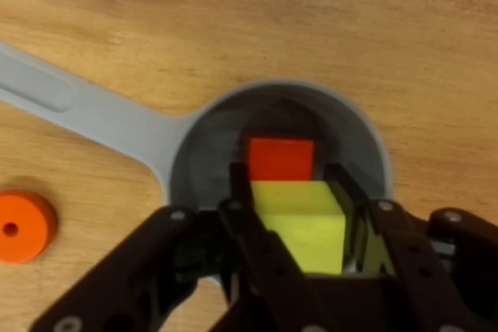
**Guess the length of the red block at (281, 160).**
Approx. 2.9cm

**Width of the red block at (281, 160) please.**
Approx. 1.9cm

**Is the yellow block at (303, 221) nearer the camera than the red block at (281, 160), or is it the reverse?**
The yellow block

